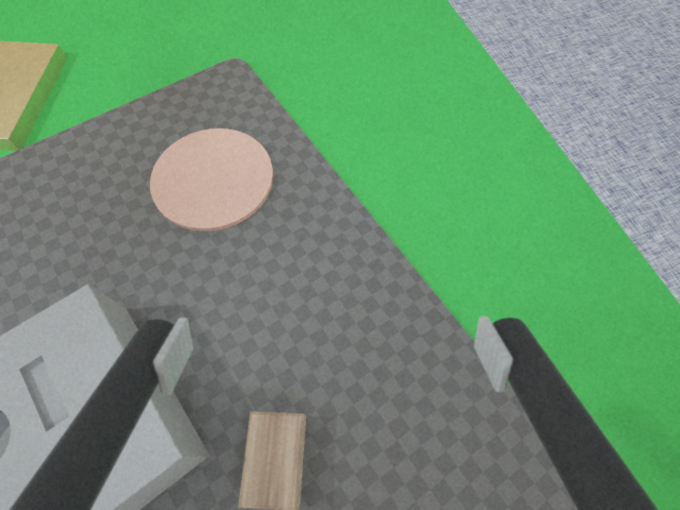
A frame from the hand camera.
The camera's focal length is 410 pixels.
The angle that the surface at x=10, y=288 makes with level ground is 0°.
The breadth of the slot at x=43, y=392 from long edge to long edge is 1.1 cm.
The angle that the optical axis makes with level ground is 65°.
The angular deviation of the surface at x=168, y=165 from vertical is 90°.
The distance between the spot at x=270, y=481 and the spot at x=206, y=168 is 21.5 cm.
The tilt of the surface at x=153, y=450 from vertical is 90°.
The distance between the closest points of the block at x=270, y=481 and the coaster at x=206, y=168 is 12.7 cm.
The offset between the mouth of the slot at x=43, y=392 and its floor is 0.4 cm.
